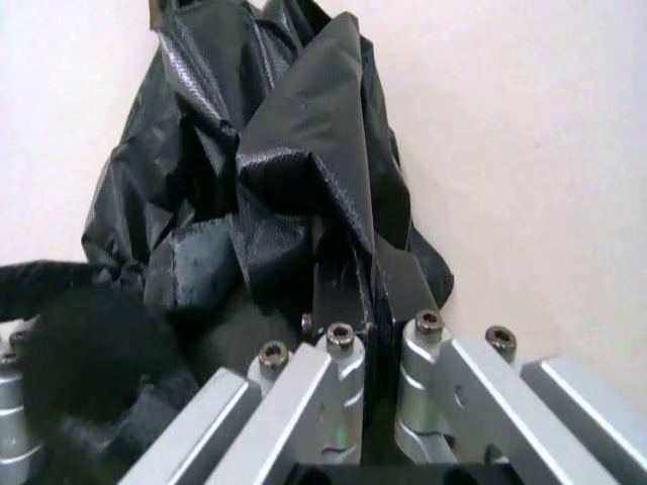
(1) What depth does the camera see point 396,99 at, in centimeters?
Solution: 28.1
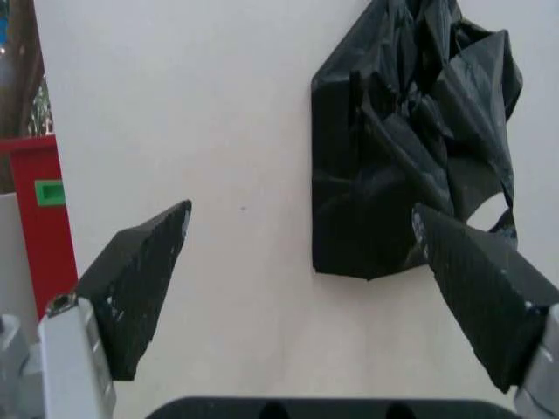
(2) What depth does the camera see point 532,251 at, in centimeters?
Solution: 54.6
